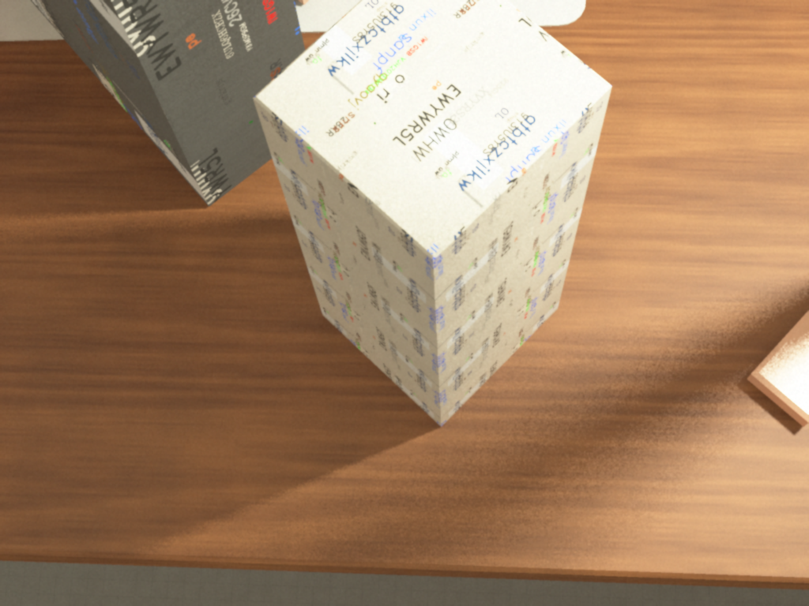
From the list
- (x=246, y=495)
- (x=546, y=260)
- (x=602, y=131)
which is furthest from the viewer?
(x=602, y=131)

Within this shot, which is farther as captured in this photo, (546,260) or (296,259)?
(296,259)

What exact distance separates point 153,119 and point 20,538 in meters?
0.182

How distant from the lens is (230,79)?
503mm

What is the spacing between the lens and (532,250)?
1.428ft

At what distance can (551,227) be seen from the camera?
0.434 meters

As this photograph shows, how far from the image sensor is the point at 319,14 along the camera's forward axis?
606mm

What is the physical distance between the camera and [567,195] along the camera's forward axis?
418 mm

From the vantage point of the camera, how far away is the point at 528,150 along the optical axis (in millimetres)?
357

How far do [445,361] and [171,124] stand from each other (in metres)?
0.144

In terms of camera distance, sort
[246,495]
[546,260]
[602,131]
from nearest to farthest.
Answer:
[546,260], [246,495], [602,131]

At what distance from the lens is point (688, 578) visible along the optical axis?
20.55 inches

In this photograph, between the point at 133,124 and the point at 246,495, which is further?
the point at 133,124

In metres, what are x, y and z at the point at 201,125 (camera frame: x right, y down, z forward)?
(-0.081, -0.071, 0.515)

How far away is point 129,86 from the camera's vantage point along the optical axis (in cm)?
52.3

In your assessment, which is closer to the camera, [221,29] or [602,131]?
[221,29]

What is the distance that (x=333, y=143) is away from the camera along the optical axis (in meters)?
0.360

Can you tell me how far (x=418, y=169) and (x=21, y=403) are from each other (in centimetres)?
27.1

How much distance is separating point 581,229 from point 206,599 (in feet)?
2.922

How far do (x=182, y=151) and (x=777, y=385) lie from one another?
26.1 centimetres

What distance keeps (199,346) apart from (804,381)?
0.255 m

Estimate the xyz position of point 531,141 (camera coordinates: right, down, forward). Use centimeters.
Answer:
(3.5, -4.5, 35.8)

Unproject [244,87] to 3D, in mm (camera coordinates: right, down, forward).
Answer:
(-64, -86, 516)
